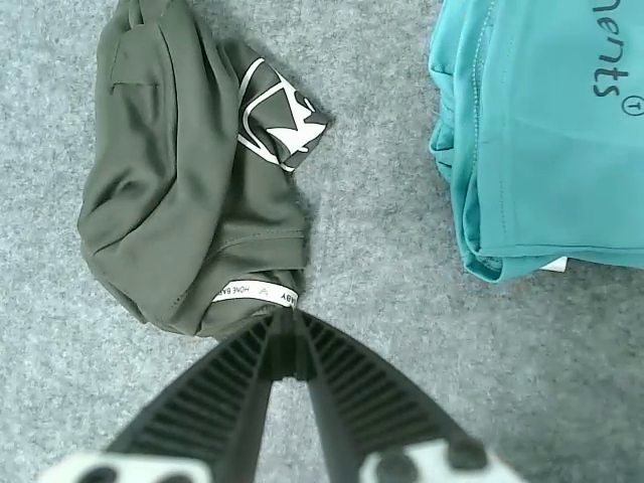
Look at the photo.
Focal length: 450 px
Q: How distant is the spot at pixel (280,266) from the spot at pixel (433,160), in metres? Format: JSON
A: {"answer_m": 0.106}
Q: Find the depth of the spot at pixel (591,412). Measure in metres. Format: JSON
A: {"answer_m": 0.249}
Q: Can you tell how far the spot at pixel (369,382) is from the camera, in metres? Format: JSON
A: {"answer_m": 0.098}
Q: What's the distance from my viewpoint to the spot at pixel (280,266), in metres? Format: JSON
A: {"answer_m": 0.257}
